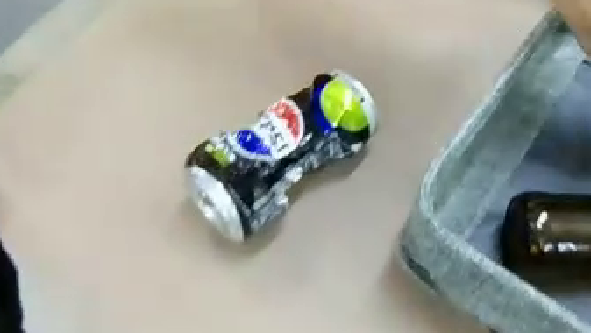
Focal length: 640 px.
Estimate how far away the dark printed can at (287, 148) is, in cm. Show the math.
Actual span ≈ 13.1 cm
Endpoints: (198, 208), (369, 94)
Apparent span = sqrt((369 - 198)^2 + (208 - 94)^2) = 206 px
Depth = focal length * actual span / apparent span = 640 * 13.1 / 206 = 40.7 cm
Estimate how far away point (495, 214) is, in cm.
41.9
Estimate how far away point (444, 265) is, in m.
0.34
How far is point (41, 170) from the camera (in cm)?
41.8
